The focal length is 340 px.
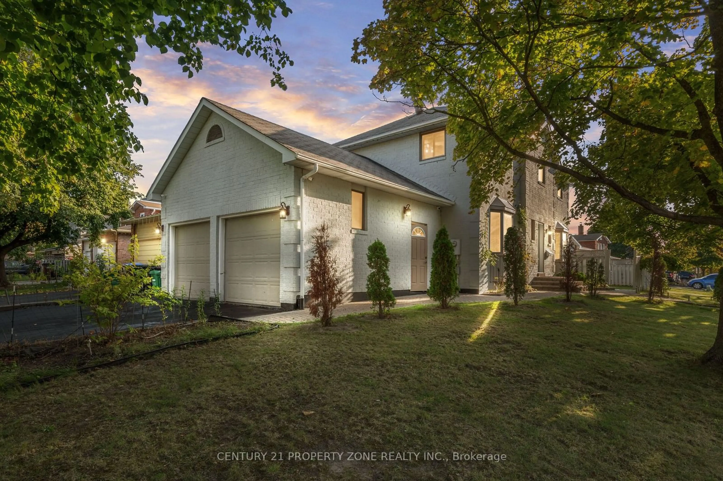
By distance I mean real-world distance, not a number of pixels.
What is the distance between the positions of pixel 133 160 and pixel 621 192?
20.9 m

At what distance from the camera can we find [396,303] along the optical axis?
918 cm

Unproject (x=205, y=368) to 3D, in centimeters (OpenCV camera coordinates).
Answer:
(-192, 157, 416)

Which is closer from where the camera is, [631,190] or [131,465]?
[131,465]

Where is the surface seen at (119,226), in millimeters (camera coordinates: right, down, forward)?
(-13636, -810, 19000)

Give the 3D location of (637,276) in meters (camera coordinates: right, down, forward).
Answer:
(12.65, 1.66, 15.46)

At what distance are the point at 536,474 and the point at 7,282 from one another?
24139 millimetres

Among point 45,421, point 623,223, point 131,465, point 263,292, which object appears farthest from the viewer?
point 263,292

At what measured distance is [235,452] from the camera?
2.43 meters

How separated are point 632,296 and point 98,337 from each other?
1604cm

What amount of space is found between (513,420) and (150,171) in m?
17.7

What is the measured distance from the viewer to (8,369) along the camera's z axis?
3986mm

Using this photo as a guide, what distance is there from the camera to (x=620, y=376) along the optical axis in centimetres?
434

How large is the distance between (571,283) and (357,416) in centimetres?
999

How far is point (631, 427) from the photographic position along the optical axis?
3041 millimetres

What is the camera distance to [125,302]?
5.12m

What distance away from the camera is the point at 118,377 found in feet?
12.6

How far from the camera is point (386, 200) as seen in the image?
36.7 ft

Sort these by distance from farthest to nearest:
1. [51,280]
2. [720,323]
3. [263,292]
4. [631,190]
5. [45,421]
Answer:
[51,280] → [263,292] → [631,190] → [720,323] → [45,421]

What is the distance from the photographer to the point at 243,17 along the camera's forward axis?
4.18 metres

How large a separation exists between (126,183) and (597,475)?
21.9 m

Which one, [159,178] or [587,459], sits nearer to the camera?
[587,459]
